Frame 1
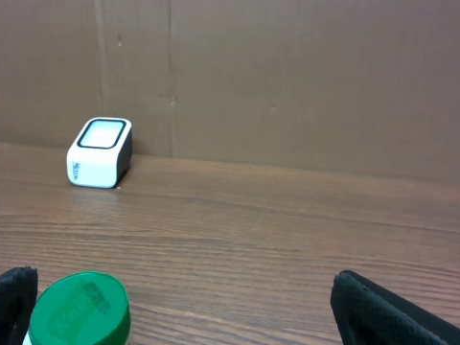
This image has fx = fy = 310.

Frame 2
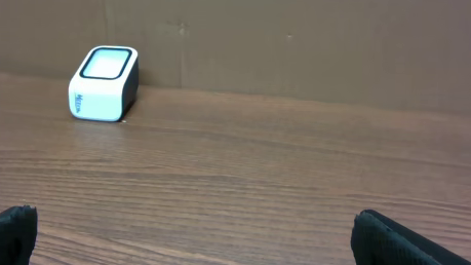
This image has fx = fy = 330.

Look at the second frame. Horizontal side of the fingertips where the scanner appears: left
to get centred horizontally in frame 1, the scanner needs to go right.
